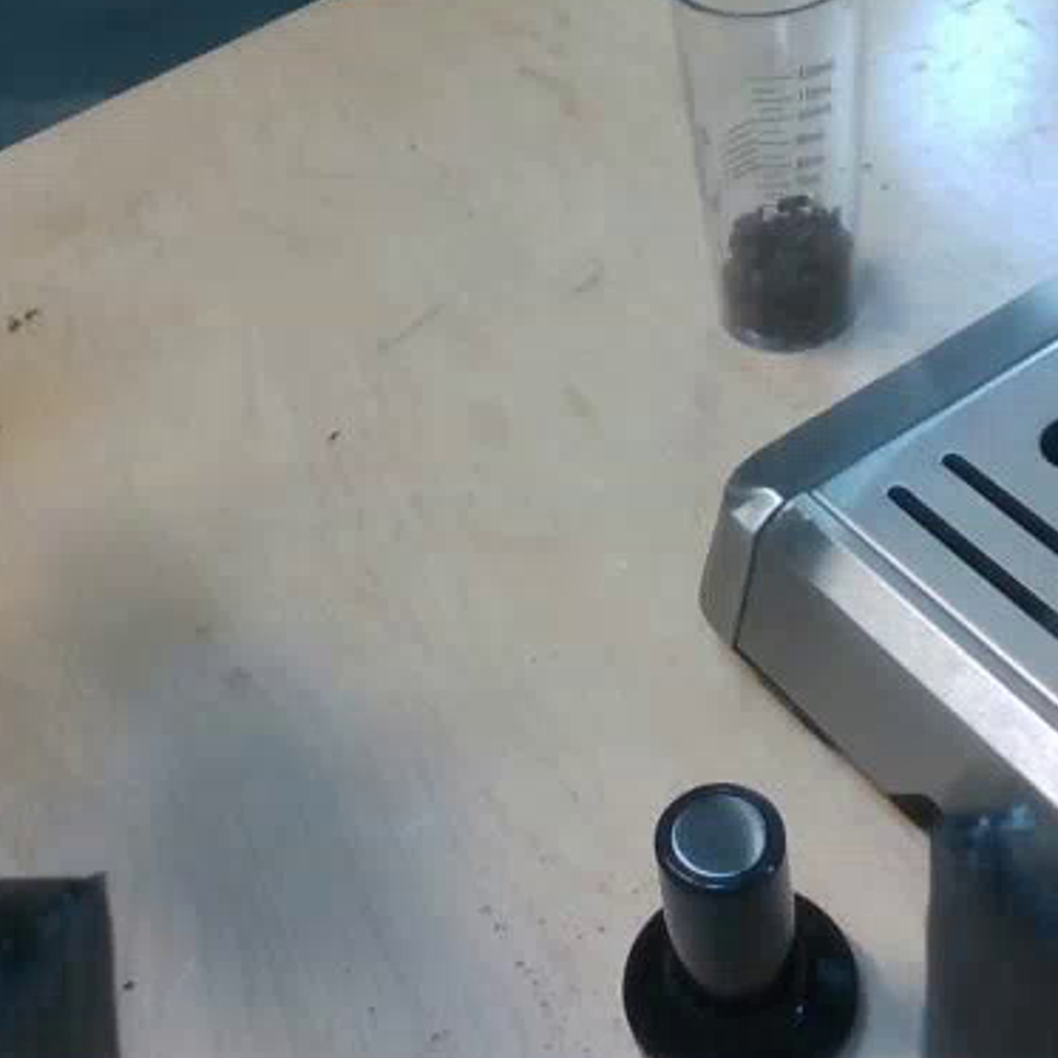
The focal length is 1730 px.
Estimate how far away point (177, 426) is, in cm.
53.9
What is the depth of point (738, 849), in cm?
32.4
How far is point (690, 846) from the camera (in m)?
0.327
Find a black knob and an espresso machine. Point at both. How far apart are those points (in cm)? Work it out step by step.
Black knob: pixel (741, 977), depth ~ 34.6 cm
Espresso machine: pixel (1056, 574), depth ~ 37.1 cm
Offset in the image plane ~ 10.7 cm
Depth offset = 37.1 - 34.6 = 2.5 cm
Straight-line distance = sqrt(offset in the image plane**2 + depth offset**2) = sqrt(10.7**2 + 2.5**2) = 11.0 cm
